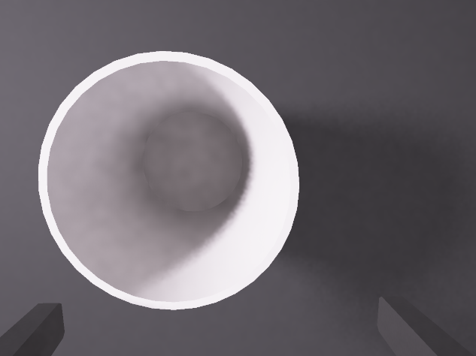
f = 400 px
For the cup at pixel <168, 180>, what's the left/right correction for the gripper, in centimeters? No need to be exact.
Left 3 cm.

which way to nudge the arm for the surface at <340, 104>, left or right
Right.

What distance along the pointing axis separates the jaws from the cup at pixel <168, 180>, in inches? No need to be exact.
4 in.

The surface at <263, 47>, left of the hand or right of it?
Right.

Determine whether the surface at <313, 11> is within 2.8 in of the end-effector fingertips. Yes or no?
No.

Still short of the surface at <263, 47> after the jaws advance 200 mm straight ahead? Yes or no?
No.

